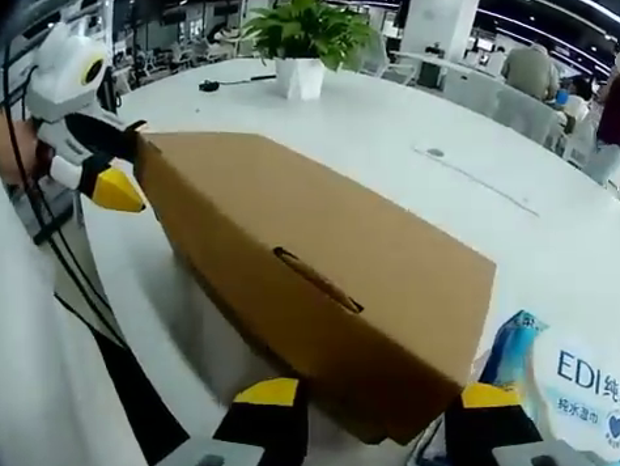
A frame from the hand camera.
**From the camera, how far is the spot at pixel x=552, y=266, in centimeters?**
29.5 centimeters.

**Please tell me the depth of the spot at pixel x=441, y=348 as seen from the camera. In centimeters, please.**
7.5 centimeters.

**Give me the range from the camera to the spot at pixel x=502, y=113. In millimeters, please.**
943 millimeters.

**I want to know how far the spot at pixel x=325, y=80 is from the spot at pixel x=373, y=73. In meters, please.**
1.785 meters.

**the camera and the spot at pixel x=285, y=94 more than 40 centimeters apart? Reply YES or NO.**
YES.

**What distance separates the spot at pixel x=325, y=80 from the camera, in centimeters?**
97.8 centimeters.

